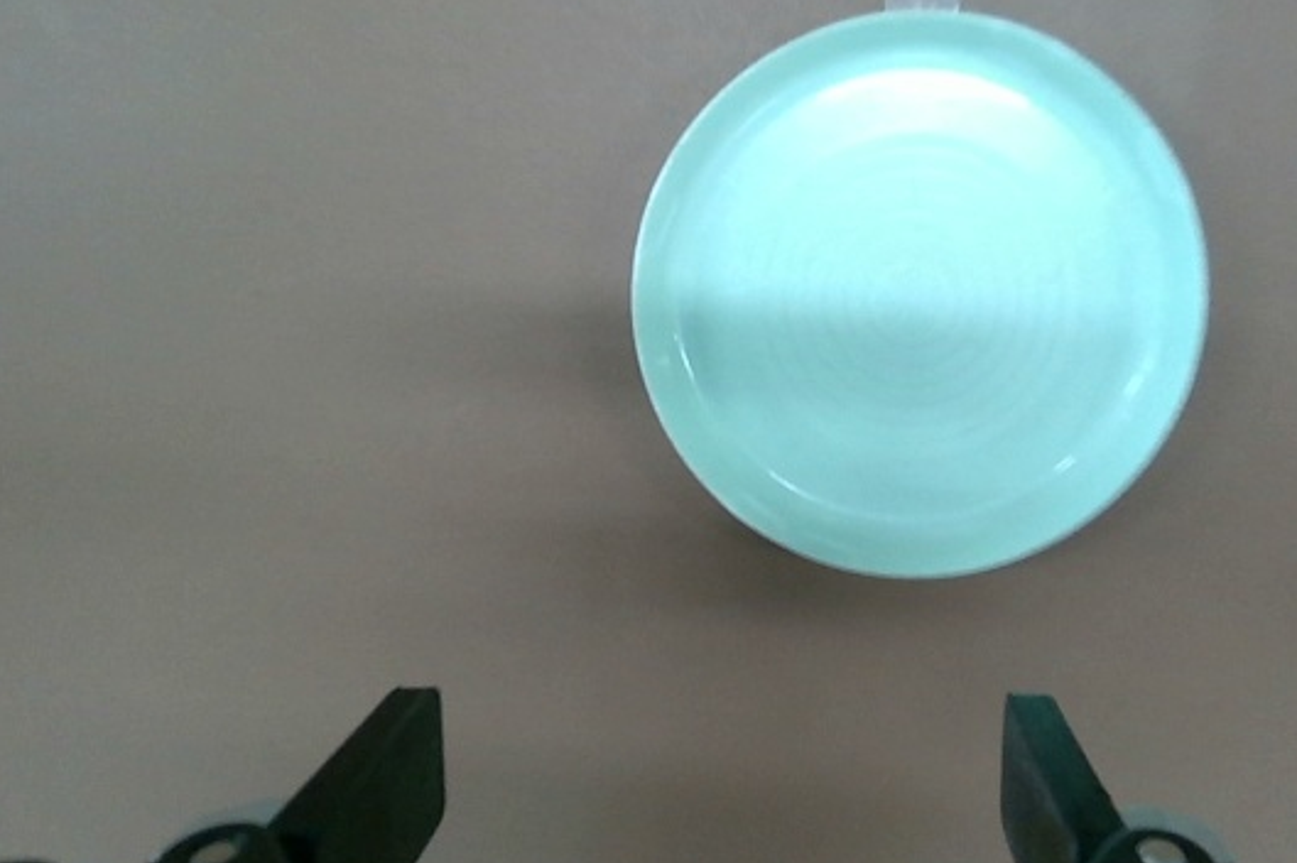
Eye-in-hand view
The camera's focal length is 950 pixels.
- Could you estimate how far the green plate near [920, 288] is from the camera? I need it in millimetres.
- ~322 mm
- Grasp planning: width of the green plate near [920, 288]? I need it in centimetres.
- ~18.4 cm
